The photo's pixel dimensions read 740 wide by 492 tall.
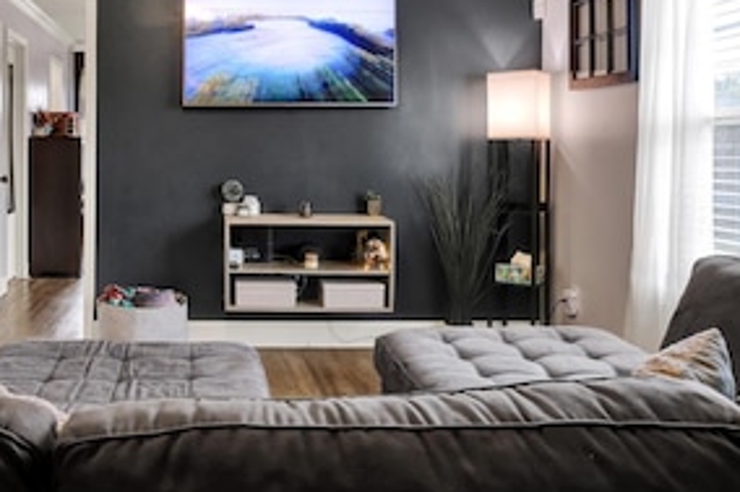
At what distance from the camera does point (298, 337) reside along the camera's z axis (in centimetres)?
475

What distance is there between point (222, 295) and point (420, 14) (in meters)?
1.99

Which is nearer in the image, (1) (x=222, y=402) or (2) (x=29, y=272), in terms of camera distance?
(1) (x=222, y=402)

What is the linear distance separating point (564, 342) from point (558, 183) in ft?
6.24

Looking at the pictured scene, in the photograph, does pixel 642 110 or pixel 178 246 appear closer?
pixel 642 110

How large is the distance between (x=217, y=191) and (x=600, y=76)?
208cm

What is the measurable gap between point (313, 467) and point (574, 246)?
4.03 meters

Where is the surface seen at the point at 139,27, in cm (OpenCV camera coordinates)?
(-132, -126, 440)

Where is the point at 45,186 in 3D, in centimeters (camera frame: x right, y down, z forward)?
(-289, -53, 680)

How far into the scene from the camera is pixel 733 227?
346cm

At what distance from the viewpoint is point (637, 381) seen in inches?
39.7

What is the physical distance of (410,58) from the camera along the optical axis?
4.74 meters

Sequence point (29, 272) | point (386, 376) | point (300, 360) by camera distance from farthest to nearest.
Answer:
1. point (29, 272)
2. point (300, 360)
3. point (386, 376)

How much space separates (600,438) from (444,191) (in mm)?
3930

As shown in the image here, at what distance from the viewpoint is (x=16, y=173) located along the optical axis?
6319 mm

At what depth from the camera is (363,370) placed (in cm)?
440

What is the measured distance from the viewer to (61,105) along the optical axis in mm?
8459

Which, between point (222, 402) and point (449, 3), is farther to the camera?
point (449, 3)

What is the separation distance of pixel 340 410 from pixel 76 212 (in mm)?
6563

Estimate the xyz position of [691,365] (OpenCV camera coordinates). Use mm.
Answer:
(500, 184, 1472)

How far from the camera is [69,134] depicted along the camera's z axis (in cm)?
688

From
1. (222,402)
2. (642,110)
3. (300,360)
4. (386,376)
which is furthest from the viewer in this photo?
(300,360)

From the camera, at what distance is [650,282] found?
146 inches
